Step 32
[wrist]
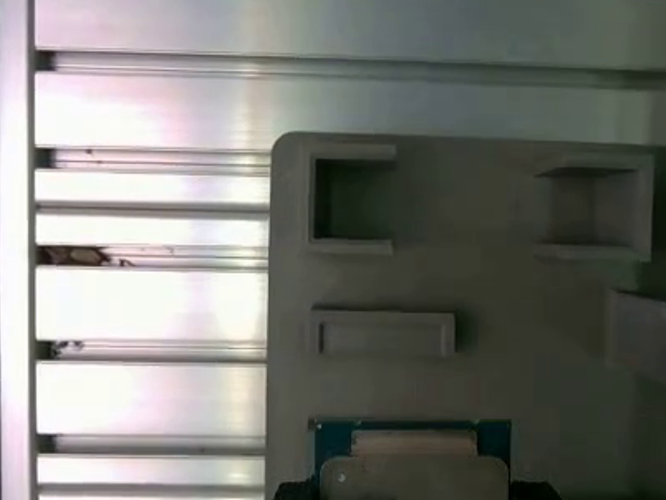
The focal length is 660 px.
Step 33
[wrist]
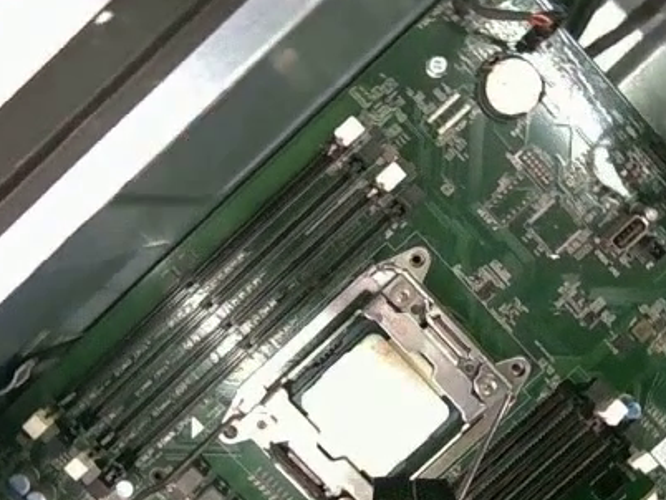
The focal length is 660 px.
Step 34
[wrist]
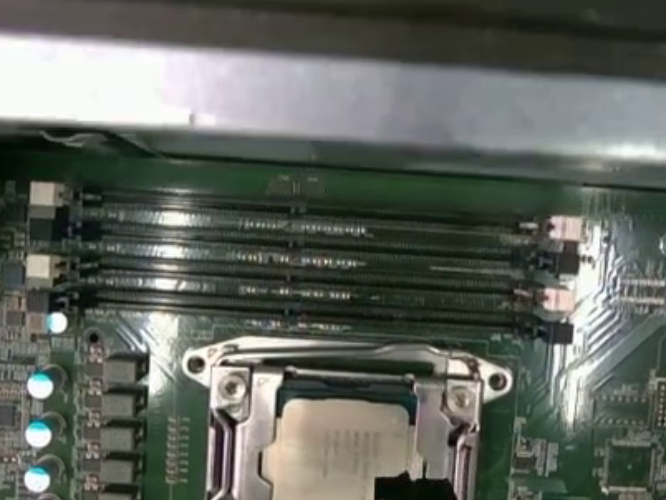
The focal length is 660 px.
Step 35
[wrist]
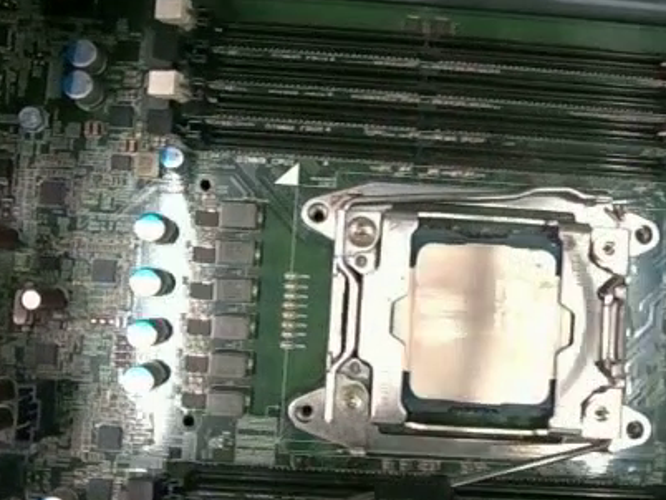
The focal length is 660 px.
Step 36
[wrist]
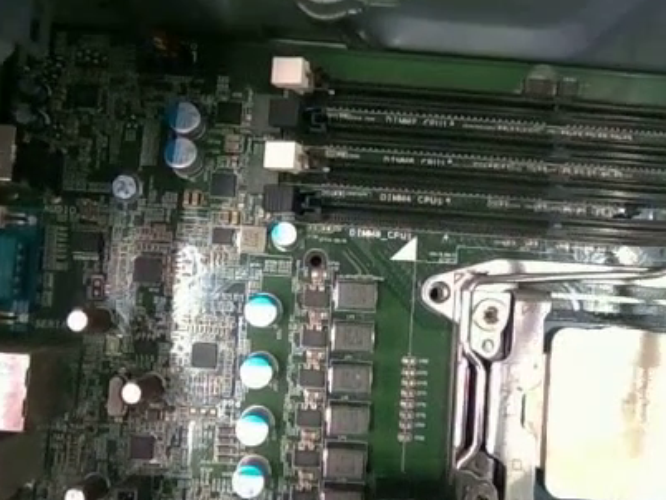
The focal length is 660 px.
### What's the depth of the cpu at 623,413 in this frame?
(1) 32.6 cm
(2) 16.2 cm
2

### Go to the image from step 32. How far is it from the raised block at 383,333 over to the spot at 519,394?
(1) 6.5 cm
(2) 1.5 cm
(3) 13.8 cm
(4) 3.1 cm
1

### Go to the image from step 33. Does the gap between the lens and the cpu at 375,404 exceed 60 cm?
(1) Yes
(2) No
2

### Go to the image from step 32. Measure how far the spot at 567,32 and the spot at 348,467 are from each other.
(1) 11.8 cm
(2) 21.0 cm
2

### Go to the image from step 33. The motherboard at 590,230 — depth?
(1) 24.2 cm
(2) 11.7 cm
1

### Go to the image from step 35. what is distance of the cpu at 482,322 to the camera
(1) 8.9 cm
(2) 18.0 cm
2

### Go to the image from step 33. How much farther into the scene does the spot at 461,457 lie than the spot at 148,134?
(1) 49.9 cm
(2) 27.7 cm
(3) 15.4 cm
3

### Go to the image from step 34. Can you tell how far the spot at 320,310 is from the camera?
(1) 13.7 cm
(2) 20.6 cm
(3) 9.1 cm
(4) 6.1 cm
2

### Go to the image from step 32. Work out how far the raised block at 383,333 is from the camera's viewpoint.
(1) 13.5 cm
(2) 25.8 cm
2

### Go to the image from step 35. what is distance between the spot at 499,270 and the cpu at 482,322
1.5 cm.

